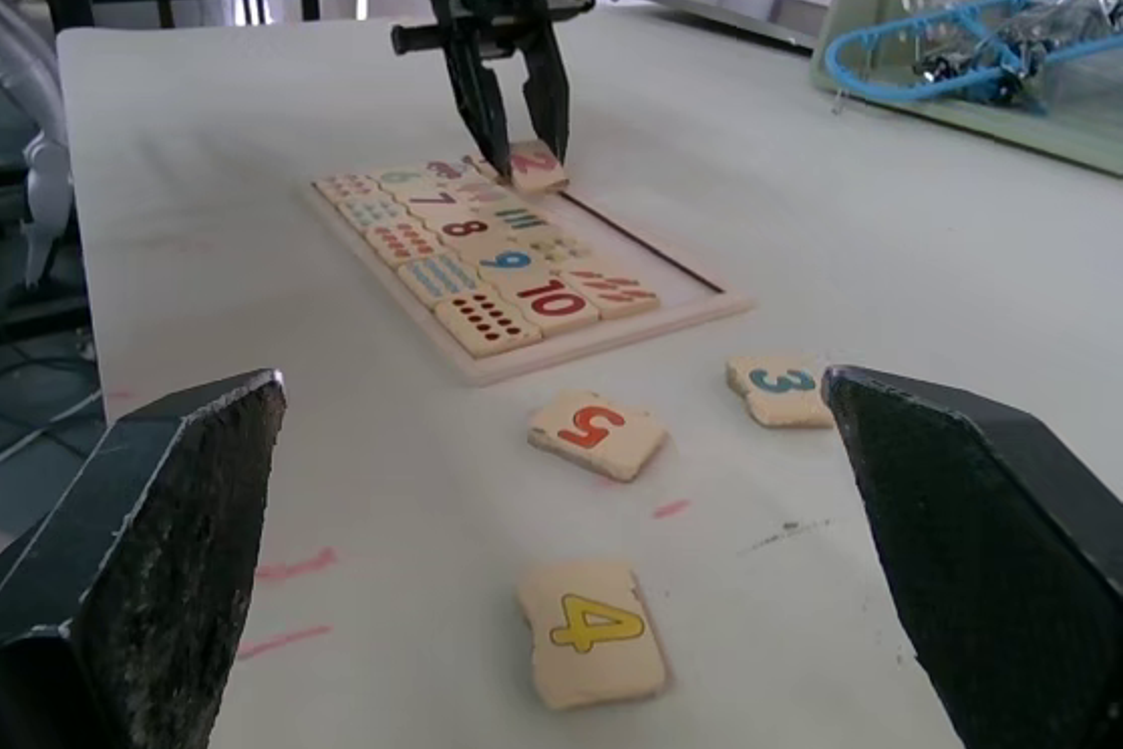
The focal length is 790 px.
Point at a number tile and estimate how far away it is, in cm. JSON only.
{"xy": [606, 437], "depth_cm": 22.9}
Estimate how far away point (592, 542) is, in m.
0.200
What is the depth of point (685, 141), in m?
0.472
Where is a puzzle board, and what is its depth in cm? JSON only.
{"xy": [409, 256], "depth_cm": 33.0}
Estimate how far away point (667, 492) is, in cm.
21.6
